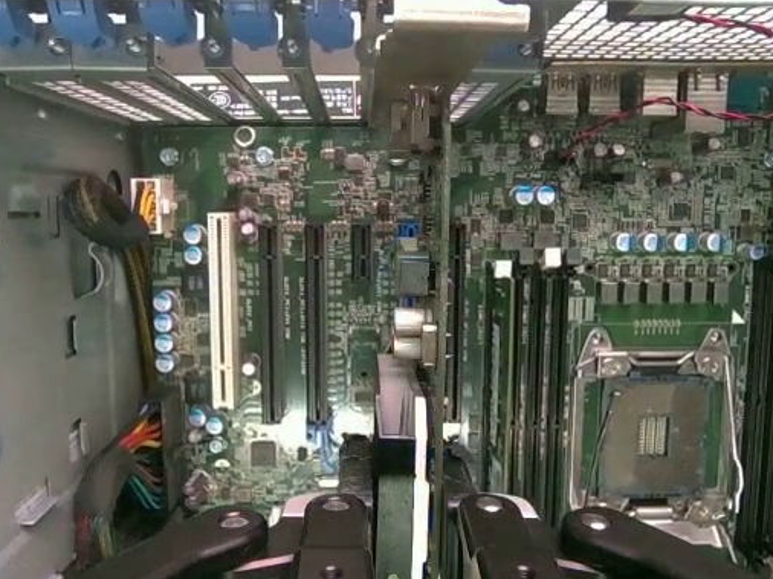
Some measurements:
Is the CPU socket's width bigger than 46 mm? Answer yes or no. yes
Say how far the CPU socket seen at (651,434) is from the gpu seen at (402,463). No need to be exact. approximately 200 mm
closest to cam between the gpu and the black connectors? the gpu
